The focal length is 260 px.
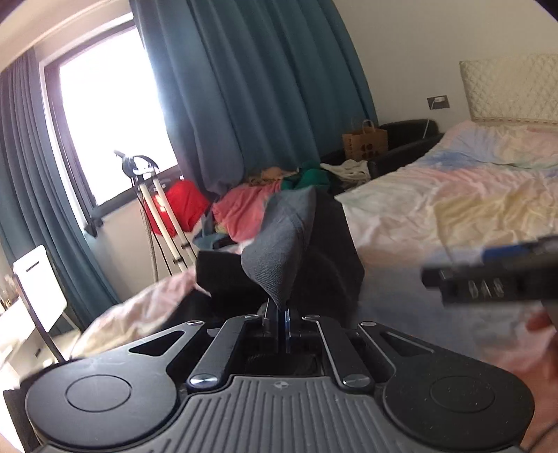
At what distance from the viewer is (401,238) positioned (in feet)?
1.53

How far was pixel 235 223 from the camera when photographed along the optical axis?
1379 millimetres

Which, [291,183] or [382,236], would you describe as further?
[291,183]

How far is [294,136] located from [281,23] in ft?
3.14

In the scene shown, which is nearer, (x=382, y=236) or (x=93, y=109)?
(x=382, y=236)

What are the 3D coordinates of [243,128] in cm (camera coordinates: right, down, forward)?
(-25.6, -77.7, 162.9)

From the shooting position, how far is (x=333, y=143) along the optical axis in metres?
1.87

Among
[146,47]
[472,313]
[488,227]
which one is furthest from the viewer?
[146,47]

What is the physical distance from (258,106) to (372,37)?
42.04 inches

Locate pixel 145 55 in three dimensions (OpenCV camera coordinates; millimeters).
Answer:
(-995, -1368, 1335)

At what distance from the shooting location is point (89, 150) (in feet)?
4.69

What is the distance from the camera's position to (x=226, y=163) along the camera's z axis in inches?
63.44

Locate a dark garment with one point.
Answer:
[279, 250]

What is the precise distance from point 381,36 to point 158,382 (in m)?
2.15

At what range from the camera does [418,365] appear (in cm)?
6.2

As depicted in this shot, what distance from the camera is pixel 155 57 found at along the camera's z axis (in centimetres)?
127.7

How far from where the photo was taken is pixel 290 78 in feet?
5.19

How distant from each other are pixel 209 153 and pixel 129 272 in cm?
102.3
